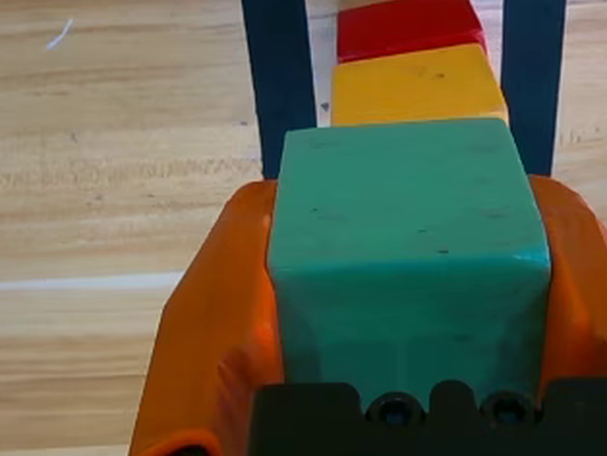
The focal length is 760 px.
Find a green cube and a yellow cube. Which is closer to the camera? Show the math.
Green cube: pixel (408, 250), depth ≈ 10.8 cm
Yellow cube: pixel (435, 82), depth ≈ 18.8 cm
Compare the depths: 10.8 < 18.8
Answer: green cube
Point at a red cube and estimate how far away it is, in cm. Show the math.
Location: (435, 18)
Edges: (338, 29), (479, 18)
Size in the image = √((479 - 338)² + (29 - 18)²) = 141 px
Physical size ≈ 4.2 cm
Distance from the camera = focal length · physical size / size in the image = 760 · 4.2 / 141 = 22.6 cm
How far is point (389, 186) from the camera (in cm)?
11.9
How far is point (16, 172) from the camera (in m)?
0.264
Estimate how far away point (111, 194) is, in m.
0.270
